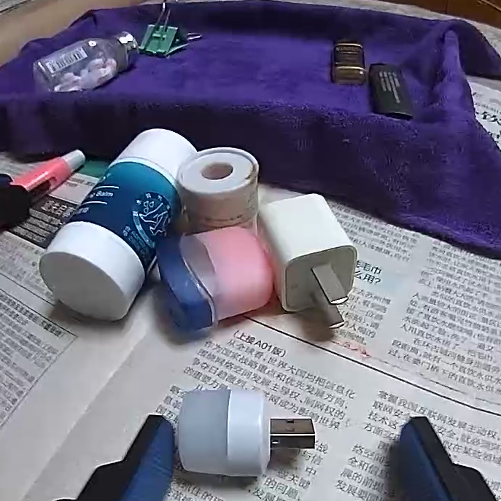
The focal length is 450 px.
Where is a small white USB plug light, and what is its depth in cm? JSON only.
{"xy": [227, 430], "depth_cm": 10.5}
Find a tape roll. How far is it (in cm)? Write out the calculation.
Location: (215, 180)
Endpoints: (181, 194), (257, 182)
Size in the image = √((257 − 181)² + (194 − 182)²) = 77 px
Physical size ≈ 2.7 cm
Distance from the camera = focal length × physical size ÷ size in the image = 450 × 2.7 ÷ 77 = 15.8 cm
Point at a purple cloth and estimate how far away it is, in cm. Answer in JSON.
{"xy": [256, 87], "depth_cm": 26.0}
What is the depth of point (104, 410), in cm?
12.9
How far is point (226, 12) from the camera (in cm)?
32.5
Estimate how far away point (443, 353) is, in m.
0.14
